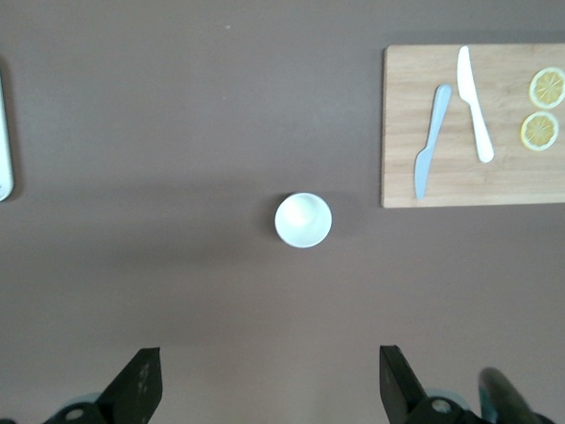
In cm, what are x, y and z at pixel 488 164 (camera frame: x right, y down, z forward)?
(32.5, -7.5, 57.1)

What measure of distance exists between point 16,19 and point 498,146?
0.730 metres

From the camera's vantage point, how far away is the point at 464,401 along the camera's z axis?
660mm

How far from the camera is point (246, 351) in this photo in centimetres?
63.4

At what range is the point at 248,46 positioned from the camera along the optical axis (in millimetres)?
545

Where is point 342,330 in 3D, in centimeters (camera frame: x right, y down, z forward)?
(10.4, 20.3, 63.0)

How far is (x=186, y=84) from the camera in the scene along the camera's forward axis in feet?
1.816

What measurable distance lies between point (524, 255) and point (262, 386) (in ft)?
1.651

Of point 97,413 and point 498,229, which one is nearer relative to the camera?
point 97,413

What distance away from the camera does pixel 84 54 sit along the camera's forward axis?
54.4cm

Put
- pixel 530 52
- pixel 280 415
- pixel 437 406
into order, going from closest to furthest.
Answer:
pixel 437 406 → pixel 530 52 → pixel 280 415

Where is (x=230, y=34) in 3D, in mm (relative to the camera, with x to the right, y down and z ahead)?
(-75, -258, 542)

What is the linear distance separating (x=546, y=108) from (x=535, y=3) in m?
0.155

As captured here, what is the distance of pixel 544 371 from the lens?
652mm

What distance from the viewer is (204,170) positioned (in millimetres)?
577

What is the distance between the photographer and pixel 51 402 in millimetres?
645

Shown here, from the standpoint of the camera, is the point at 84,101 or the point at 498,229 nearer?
the point at 84,101

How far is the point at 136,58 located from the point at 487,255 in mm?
634

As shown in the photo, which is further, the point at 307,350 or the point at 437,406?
the point at 307,350

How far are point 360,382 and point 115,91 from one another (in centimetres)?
62.2

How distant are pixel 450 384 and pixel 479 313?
144 mm

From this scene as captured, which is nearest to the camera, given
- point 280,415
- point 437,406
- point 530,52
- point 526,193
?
point 437,406

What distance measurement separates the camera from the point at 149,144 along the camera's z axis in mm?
568
